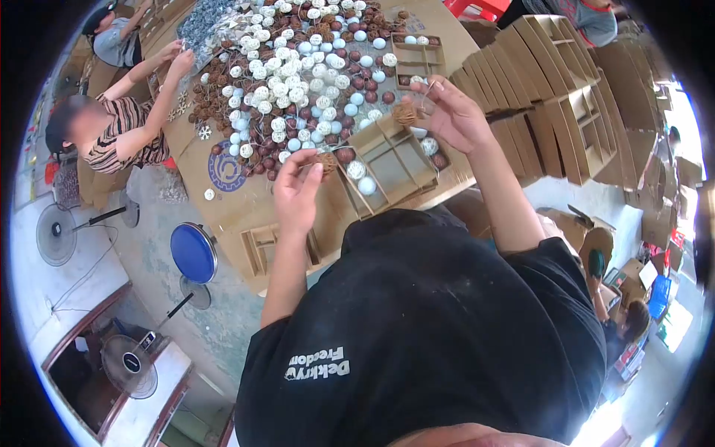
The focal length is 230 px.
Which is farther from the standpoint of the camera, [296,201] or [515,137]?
[515,137]

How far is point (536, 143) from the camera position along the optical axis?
388 millimetres

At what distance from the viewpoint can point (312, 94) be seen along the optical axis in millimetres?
559

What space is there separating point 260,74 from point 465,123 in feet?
1.765

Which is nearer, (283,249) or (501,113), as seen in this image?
(283,249)

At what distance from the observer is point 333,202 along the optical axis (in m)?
0.703

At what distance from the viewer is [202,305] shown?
5.386 ft

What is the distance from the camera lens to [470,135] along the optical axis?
11.63 inches

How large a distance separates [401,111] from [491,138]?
14.7 cm

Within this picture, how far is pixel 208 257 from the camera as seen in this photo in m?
0.889

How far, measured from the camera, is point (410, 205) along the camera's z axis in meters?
0.705

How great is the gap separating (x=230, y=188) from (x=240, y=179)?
0.054 metres

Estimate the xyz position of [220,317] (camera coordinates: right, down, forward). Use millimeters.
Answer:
(-1294, 736, 1702)

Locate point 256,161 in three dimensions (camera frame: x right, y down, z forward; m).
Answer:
(-0.340, -0.239, 0.648)

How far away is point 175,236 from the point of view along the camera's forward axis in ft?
2.854

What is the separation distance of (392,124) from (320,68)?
326mm

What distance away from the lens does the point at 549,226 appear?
2.639 feet

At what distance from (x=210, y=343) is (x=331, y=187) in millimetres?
2234

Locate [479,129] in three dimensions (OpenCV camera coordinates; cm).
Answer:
(17.4, -16.1, 28.3)

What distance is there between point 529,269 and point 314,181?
0.328 metres

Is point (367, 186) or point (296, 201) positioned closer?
point (296, 201)
